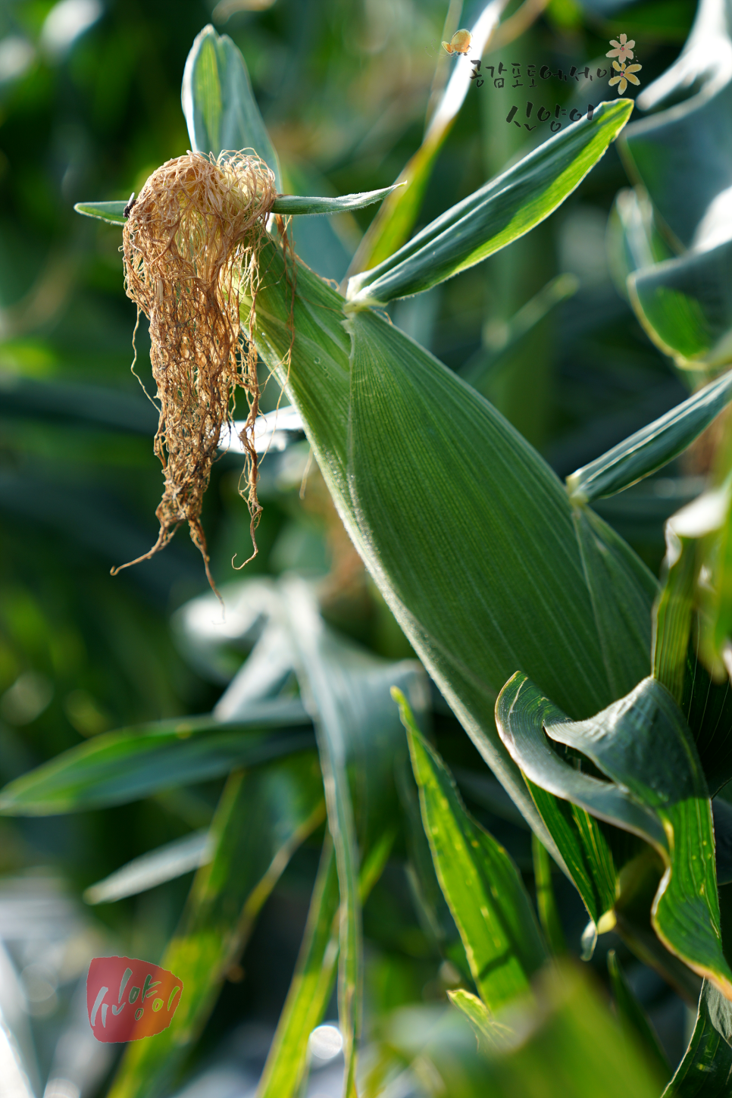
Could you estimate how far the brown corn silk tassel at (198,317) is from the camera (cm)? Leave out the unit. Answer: 30.8
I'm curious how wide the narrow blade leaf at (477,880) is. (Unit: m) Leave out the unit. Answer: 0.024
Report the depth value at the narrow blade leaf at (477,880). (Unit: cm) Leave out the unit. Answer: 33.5
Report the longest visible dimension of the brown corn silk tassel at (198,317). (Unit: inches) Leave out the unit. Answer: 5.1
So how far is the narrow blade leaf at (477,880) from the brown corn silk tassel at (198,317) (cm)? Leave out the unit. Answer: 20.1
